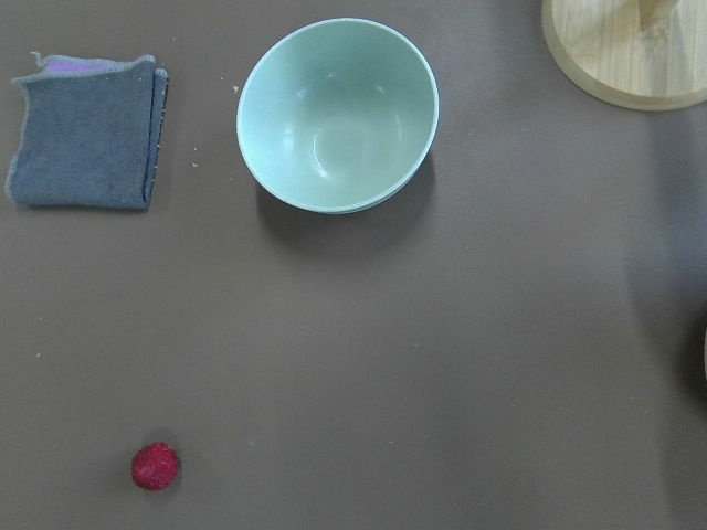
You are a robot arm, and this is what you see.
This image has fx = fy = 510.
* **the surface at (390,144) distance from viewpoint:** 37.0 centimeters
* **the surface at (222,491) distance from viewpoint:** 36.3 centimeters
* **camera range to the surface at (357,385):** 35.8 centimeters
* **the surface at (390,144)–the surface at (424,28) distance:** 10.2 centimeters
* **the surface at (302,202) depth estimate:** 32.8 centimeters
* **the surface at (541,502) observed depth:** 32.6 centimeters
